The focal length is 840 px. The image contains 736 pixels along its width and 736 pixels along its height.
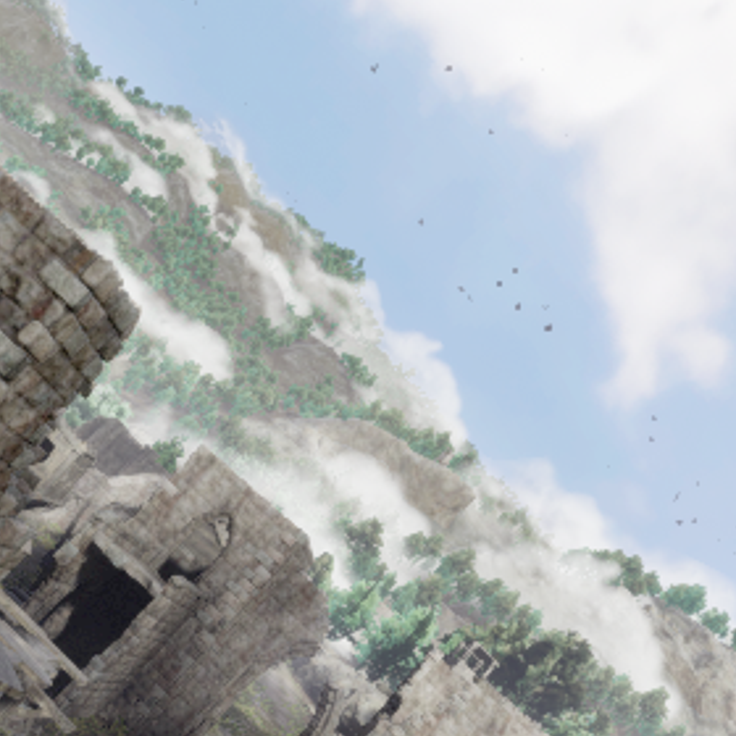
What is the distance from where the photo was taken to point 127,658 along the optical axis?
28982mm

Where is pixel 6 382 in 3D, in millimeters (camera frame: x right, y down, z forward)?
(-4675, 295, 10960)

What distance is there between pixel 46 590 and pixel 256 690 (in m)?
30.7

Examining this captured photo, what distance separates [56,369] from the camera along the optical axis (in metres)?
11.8

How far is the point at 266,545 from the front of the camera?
33.7 meters

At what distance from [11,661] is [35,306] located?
527cm

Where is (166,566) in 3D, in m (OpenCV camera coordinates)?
(-9.58, 9.67, 38.74)

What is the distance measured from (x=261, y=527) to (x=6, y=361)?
24.3m

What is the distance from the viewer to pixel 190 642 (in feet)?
105

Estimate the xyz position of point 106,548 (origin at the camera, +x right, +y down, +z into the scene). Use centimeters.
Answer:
(-902, 638, 2816)

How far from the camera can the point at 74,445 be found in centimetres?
3784

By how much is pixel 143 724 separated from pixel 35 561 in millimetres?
21408

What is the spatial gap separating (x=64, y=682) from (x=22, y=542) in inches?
778

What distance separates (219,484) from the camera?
34687mm

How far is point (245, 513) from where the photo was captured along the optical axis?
34191 millimetres

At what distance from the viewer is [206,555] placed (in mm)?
45202

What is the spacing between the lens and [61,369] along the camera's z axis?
39.2 feet

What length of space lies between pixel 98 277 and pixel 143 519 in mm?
24836
